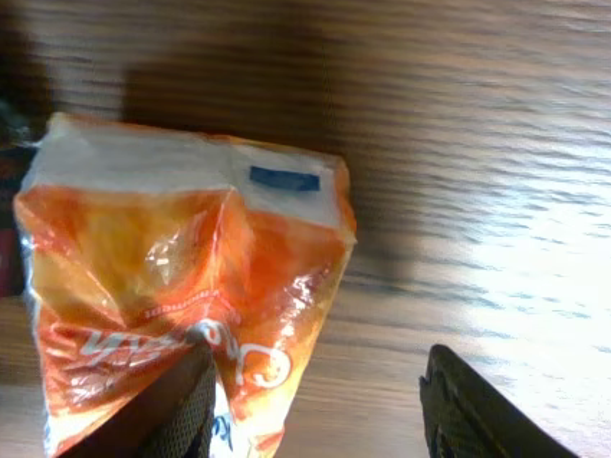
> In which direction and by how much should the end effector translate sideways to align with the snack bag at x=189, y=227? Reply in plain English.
Roughly 19 mm to the left.
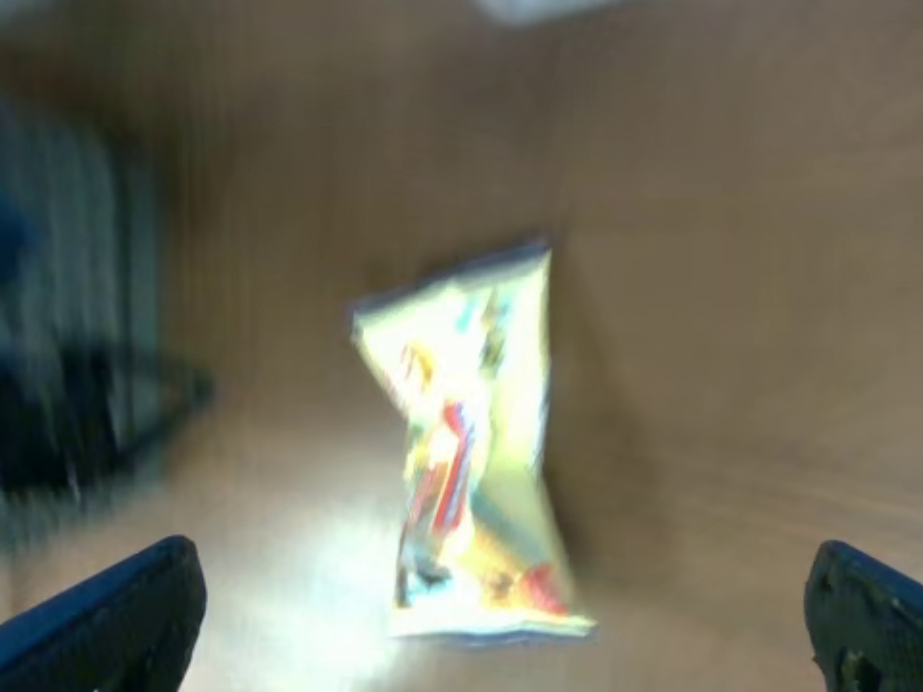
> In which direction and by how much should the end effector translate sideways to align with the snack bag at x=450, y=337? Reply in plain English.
Roughly 32 mm to the left.
